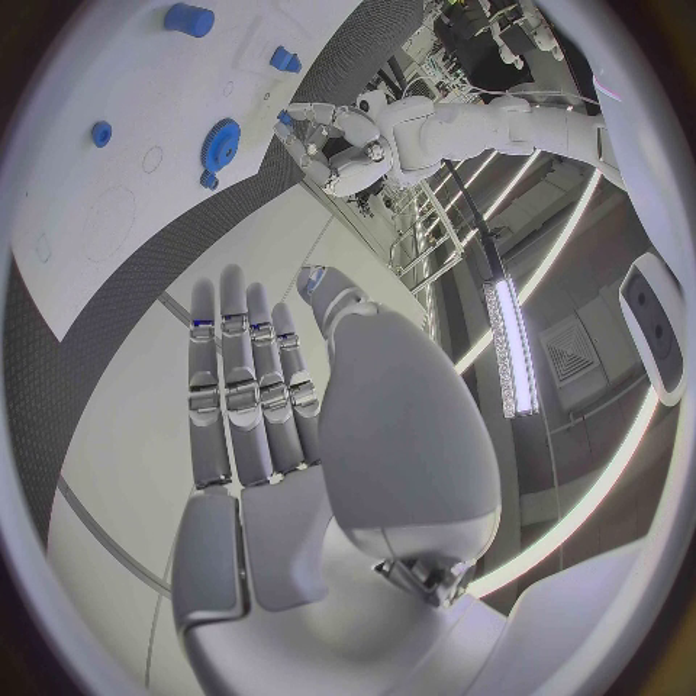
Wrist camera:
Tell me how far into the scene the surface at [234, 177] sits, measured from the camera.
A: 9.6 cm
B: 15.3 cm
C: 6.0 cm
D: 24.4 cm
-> D
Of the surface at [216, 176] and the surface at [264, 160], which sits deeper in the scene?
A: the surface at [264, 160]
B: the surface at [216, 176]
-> A
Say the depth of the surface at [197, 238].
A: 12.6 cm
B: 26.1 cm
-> B
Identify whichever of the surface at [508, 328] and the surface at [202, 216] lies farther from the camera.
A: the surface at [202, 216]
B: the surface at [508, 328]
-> B
